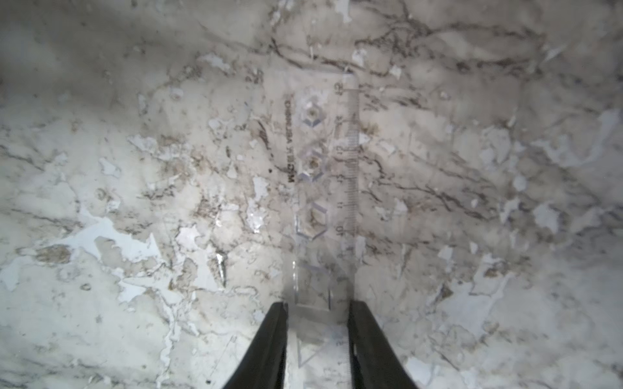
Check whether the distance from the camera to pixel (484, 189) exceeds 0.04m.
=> yes
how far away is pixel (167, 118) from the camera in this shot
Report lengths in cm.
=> approx. 8.7cm
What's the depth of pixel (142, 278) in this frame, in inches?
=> approx. 4.0in
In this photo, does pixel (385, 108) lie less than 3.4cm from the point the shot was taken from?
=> no
